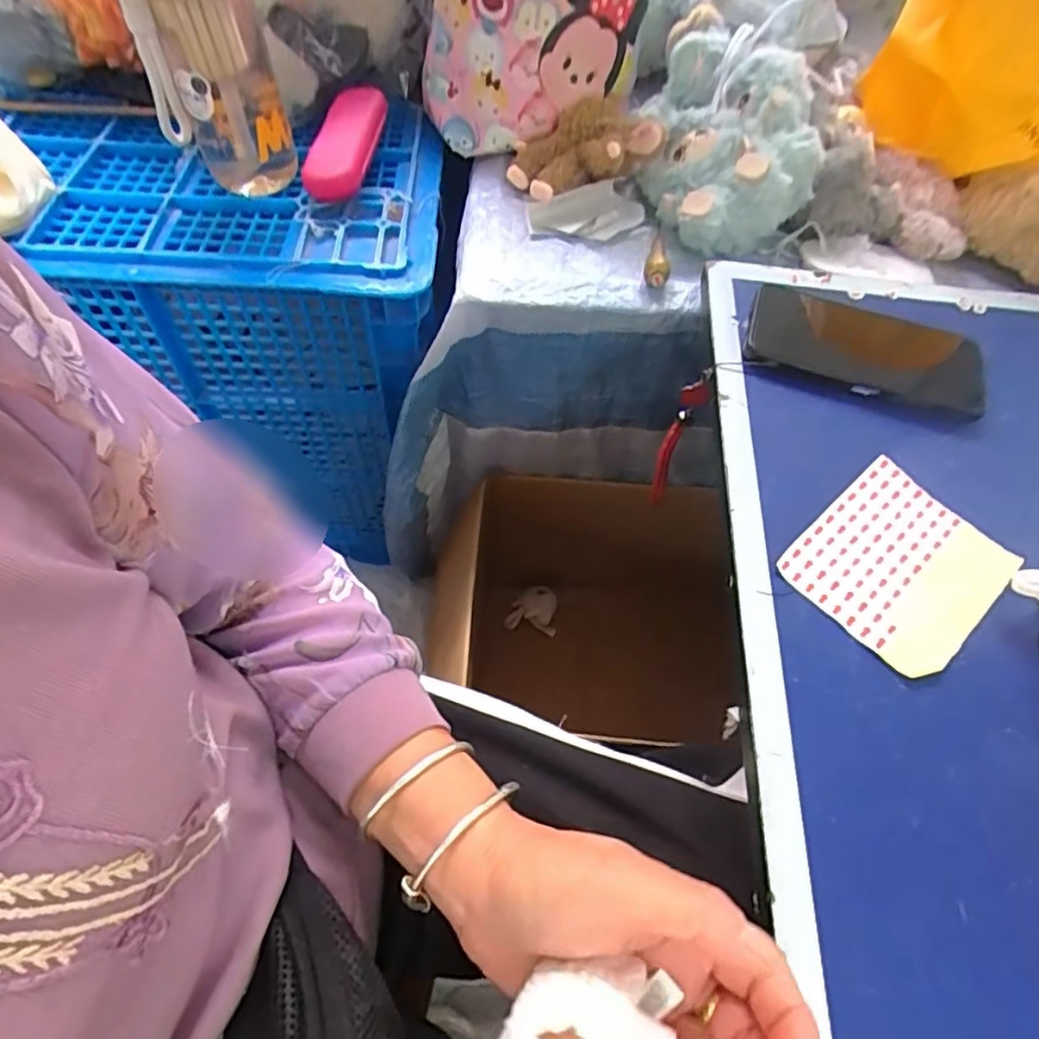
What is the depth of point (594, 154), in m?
0.536
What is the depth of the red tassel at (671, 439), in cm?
52.1
